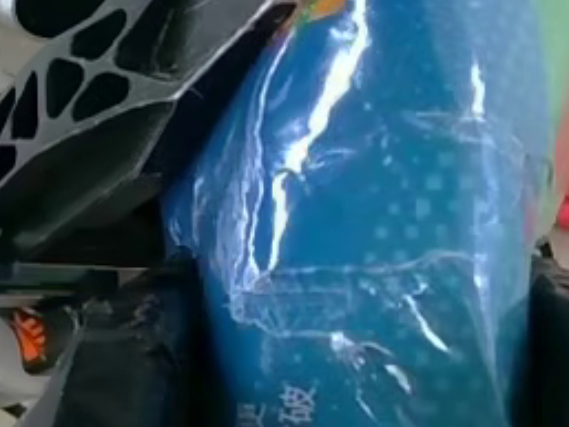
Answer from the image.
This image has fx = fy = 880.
measured depth of the spot at pixel (359, 113): 73 mm
estimated depth of the spot at pixel (242, 56): 88 mm
the spot at pixel (350, 248) z distance from camera: 70 mm
farther from viewpoint the spot at pixel (249, 237) vs the spot at pixel (43, 220): The spot at pixel (43, 220)
the spot at pixel (238, 284) range from camera: 73 mm
Euclidean the spot at pixel (359, 113)–the spot at pixel (249, 237): 14 mm
lens-to-spot at pixel (277, 377) distance: 69 mm
